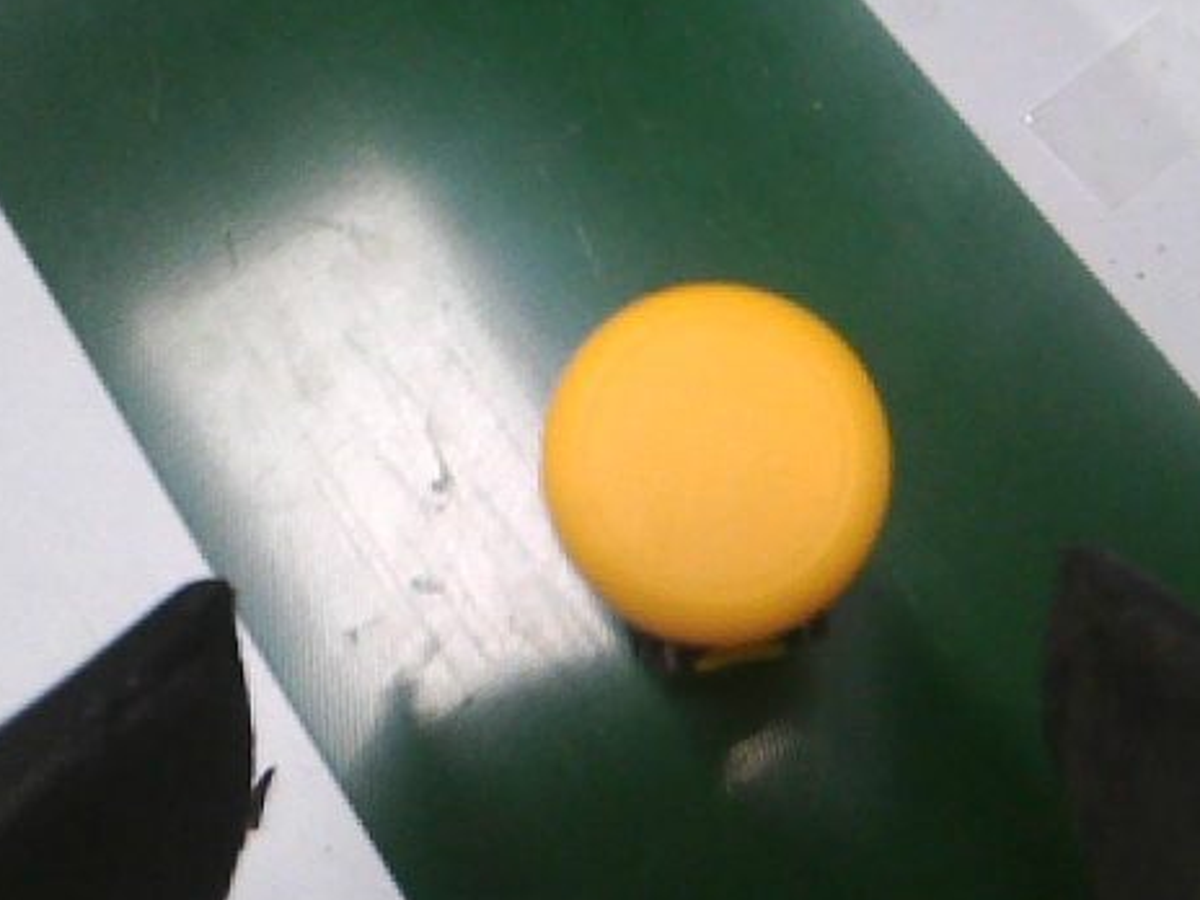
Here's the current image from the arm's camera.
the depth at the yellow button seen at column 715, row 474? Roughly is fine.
5 inches

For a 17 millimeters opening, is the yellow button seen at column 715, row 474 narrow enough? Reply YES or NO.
NO

